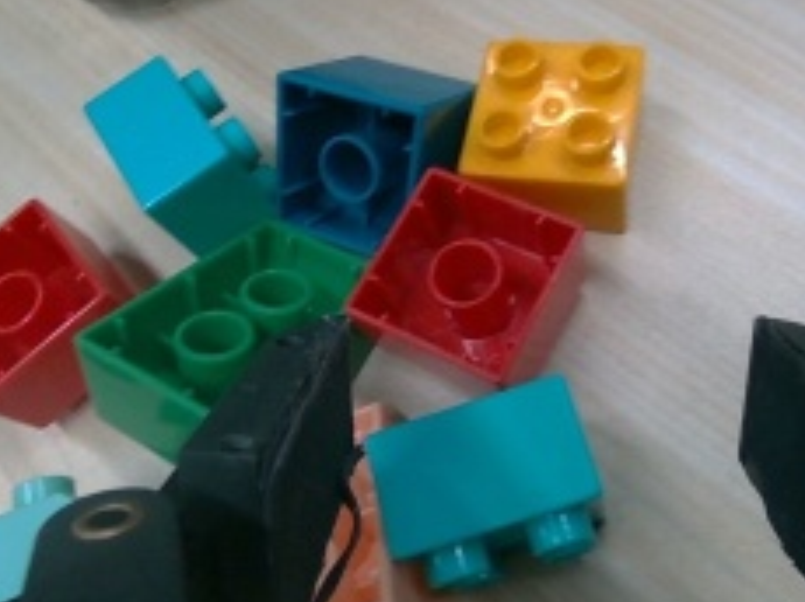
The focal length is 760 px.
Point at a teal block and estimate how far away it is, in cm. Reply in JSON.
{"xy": [484, 467], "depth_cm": 11.6}
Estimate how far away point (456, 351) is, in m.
0.132
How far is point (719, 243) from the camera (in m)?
0.150
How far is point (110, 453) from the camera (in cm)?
15.6
